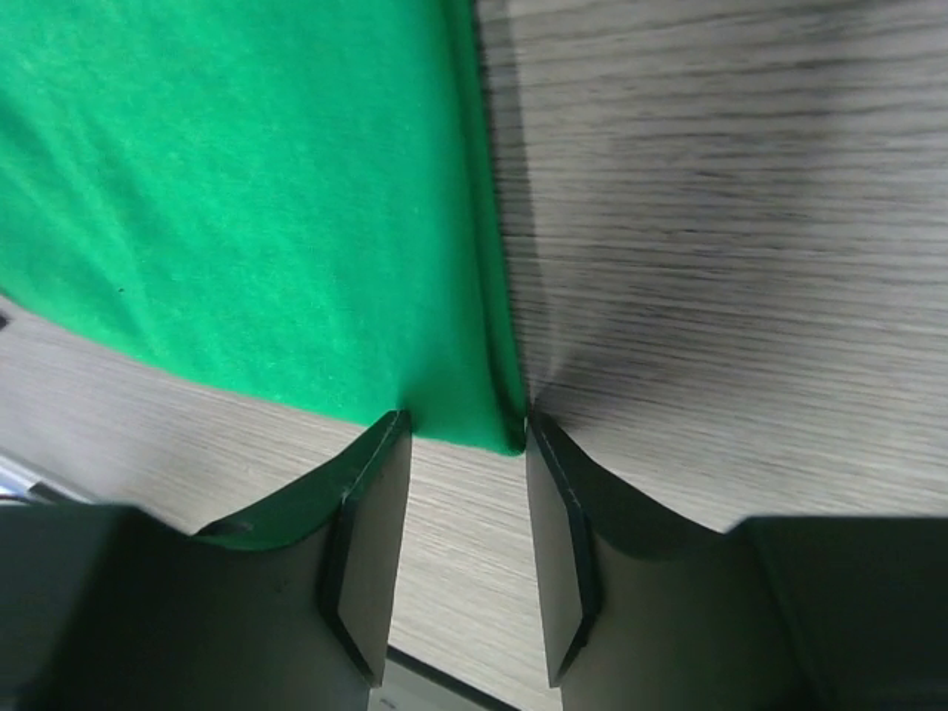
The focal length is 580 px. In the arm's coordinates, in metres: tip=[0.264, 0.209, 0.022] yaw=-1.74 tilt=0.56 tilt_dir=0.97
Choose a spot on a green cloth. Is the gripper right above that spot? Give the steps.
Green cloth: pixel (248, 188)
Where the gripper would land: (465, 424)
Error right in the image: about -0.057 m
Error up in the image: about 0.053 m
Image right, in the arm's axes = (cos(yaw), sin(yaw)) = (cos(-1.74), sin(-1.74)) = (-0.168, -0.986)
Image up, in the arm's axes = (-sin(yaw), cos(yaw)) = (0.986, -0.168)
Move = error right * image right + error up * image up = -0.057 * (-0.168, -0.986) + 0.053 * (0.986, -0.168) = (0.062, 0.047) m
New position = tip + move = (0.264, 0.209) + (0.062, 0.047) = (0.326, 0.256) m
Length of the move = sqrt(0.062^2 + 0.047^2) = 0.078 m
Lined up (within 0.02 m)? 0.078 >= 0.02, so no
